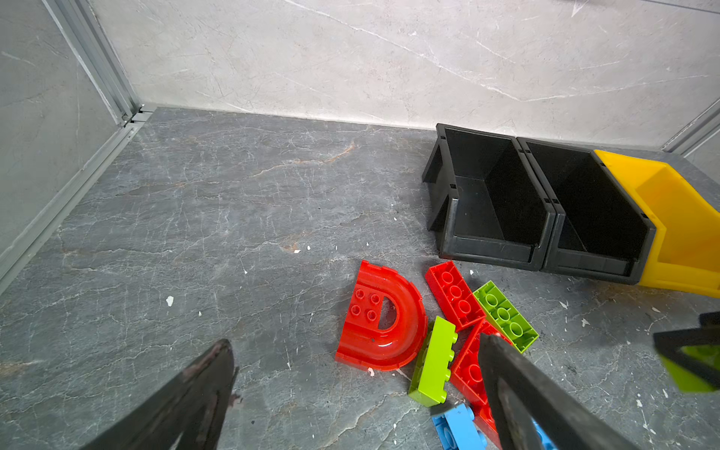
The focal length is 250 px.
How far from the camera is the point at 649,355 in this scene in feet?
0.908

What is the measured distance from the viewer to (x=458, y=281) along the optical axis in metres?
0.280

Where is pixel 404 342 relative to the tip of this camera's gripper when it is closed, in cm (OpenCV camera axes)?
(4.4, 6.4, 14.7)

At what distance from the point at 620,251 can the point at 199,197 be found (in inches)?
21.25

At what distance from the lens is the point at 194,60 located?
0.426m

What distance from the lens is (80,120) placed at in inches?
15.48

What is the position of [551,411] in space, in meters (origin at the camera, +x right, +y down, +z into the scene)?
(0.046, 0.044, 0.060)

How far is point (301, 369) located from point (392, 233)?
18.0 centimetres

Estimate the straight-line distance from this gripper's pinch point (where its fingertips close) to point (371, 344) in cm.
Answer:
15.7

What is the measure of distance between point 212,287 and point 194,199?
127 millimetres

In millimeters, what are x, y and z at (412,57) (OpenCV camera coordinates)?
(92, -257, 445)

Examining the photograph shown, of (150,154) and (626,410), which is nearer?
(626,410)

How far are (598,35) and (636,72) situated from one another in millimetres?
132

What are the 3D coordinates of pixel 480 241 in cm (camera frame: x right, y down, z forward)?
(13.8, 3.0, 28.9)

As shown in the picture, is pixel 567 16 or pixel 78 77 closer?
pixel 78 77

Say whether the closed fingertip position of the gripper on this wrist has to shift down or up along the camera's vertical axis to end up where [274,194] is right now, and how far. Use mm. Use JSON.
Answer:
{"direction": "up", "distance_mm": 75}

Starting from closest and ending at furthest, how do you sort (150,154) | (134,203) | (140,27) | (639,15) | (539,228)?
(539,228) → (134,203) → (150,154) → (140,27) → (639,15)

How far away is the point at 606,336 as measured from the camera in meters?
0.284

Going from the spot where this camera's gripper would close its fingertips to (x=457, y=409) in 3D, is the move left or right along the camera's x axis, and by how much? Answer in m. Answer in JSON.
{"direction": "right", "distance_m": 0.078}

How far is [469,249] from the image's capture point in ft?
0.951

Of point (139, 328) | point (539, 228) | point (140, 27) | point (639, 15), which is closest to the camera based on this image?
point (139, 328)

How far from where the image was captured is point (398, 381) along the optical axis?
23.1cm

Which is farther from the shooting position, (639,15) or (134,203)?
(639,15)

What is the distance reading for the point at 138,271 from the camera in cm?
26.4

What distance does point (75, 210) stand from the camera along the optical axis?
297 mm

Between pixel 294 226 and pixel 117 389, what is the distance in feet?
0.660

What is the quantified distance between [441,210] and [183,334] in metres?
0.295
